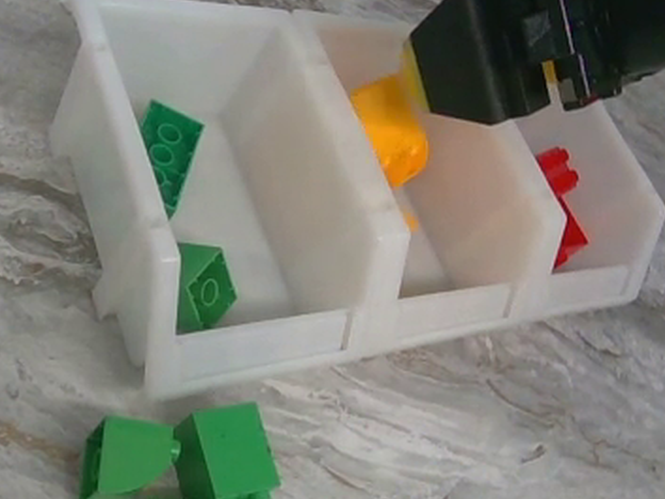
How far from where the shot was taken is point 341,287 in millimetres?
368

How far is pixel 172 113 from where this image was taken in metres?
0.393

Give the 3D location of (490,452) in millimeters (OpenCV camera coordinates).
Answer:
(89, 115, 422)

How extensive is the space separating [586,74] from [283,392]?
0.198 metres

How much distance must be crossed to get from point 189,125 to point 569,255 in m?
0.290

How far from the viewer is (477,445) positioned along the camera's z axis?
1.379ft

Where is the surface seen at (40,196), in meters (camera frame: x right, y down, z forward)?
(-0.144, -0.026, 0.353)

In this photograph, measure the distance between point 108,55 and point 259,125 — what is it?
0.113 metres

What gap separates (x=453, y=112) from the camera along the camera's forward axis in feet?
1.121

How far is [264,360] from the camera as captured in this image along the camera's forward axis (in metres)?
0.329

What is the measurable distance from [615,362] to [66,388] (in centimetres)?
37.7

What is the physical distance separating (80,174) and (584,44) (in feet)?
0.757

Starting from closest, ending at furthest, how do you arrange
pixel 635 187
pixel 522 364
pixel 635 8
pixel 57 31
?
pixel 635 8 → pixel 57 31 → pixel 522 364 → pixel 635 187

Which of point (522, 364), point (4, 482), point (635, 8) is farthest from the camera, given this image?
point (522, 364)

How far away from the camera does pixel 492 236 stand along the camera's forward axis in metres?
0.448

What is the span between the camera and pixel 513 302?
0.434 meters

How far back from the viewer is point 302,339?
1.120 feet

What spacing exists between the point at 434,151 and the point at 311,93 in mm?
129

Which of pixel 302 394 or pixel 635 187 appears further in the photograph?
pixel 635 187

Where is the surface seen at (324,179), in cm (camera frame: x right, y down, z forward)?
(-0.4, -3.4, 37.1)

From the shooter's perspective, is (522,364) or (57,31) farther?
(522,364)

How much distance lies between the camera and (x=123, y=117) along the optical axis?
302 millimetres
